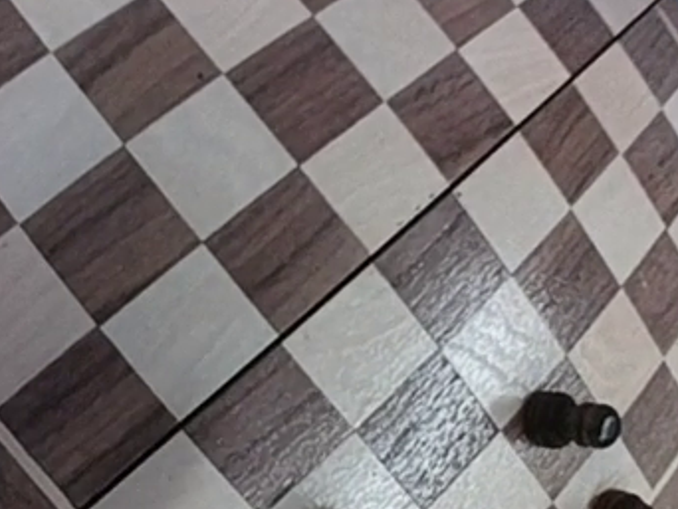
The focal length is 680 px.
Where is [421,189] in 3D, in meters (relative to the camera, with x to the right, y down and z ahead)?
(0.021, -0.017, 0.175)

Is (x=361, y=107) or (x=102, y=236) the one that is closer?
(x=102, y=236)

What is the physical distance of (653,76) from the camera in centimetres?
21.4

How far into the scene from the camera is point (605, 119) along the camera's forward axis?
0.202 m

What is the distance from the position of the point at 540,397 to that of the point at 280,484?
0.076 metres

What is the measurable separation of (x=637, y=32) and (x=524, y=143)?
7.4 centimetres

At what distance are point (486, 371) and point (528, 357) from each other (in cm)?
1.4

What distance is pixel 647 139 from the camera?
0.208 metres

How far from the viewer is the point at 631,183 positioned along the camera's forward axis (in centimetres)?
20.3

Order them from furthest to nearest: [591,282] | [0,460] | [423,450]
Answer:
[591,282] → [423,450] → [0,460]

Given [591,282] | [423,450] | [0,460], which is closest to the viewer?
[0,460]

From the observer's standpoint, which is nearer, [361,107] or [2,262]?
[2,262]

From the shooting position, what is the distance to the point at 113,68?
15.2cm

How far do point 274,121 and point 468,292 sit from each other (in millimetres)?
67

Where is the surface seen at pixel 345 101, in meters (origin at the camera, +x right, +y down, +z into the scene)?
(0.002, -0.039, 0.171)

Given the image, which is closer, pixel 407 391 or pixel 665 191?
pixel 407 391

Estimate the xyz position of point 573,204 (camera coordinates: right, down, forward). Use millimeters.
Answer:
(70, -15, 192)

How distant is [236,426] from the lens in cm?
15.0

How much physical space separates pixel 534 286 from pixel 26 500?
14.1 centimetres

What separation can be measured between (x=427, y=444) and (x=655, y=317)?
90 millimetres

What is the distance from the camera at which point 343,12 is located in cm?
17.5

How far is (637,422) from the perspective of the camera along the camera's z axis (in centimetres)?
19.3

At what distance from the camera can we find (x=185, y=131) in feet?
0.510
